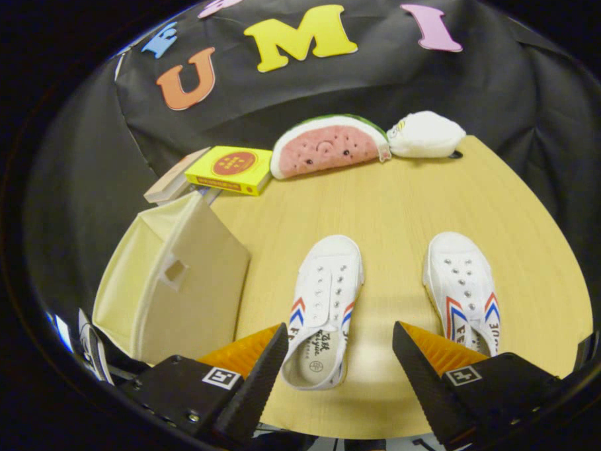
Operator: Which of the yellow box seen at (232, 168) or pixel (402, 219) is the shorter distance from the camera?
Robot: pixel (402, 219)
Operator: distance from camera to the wooden table seen at (399, 202)?
Robot: 14.5 inches
Operator: The yellow box seen at (232, 168) to the wooden table seen at (399, 202), how far?
Robot: 17.3 inches
Operator: Of pixel (225, 241) and pixel (210, 137), which lies nearer to the camera?
Robot: pixel (225, 241)
